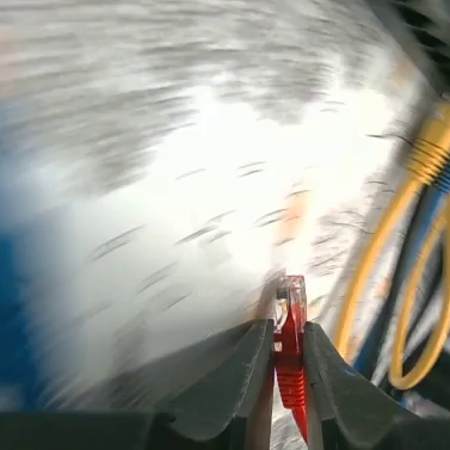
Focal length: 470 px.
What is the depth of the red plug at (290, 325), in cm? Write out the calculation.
Real size ≈ 4.3 cm
Endpoints: (290, 276), (290, 408)
Apparent size = 408 - 276 = 132 px
Depth = focal length * real size / apparent size = 470 * 4.3 / 132 = 15.3 cm
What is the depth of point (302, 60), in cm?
10.7
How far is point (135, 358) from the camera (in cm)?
10.7
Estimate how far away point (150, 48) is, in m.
0.073
